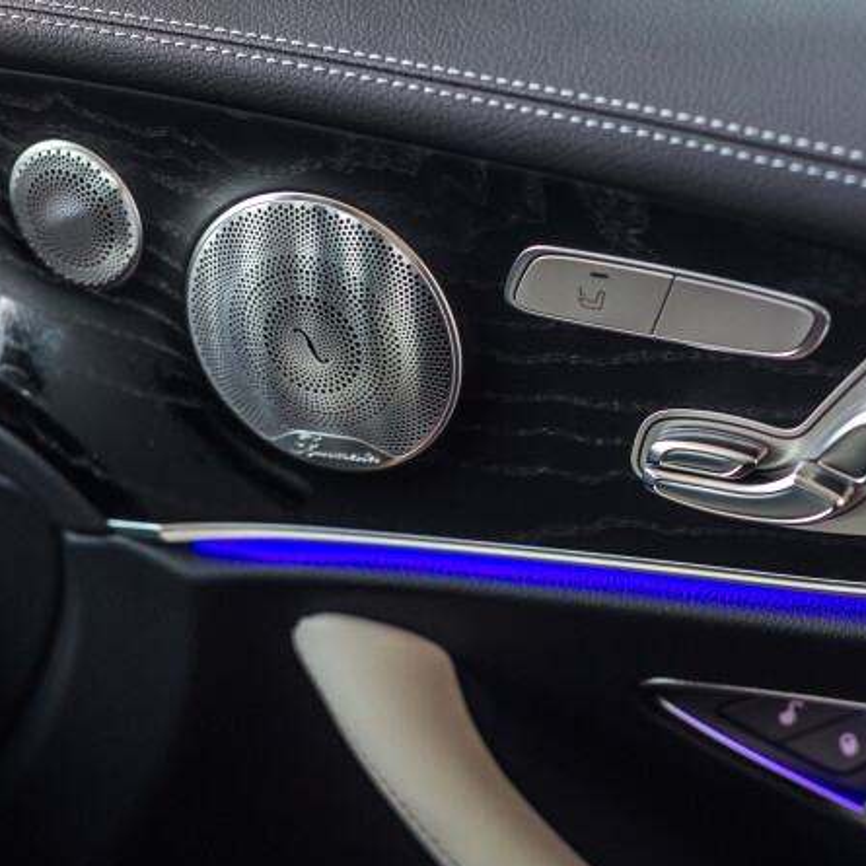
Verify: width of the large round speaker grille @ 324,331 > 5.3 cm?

Yes

